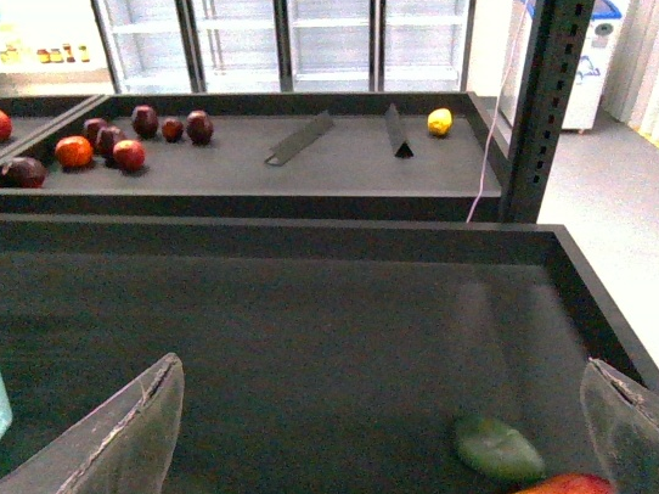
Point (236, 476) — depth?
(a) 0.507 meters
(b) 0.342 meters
a
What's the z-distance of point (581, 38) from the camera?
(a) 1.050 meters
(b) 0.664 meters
b
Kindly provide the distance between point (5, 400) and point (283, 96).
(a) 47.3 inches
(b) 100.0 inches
a
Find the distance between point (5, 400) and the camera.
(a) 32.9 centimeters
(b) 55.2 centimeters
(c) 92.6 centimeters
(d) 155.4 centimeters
b
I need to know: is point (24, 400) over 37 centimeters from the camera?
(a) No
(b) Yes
b
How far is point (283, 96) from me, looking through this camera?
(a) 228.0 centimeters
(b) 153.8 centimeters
b
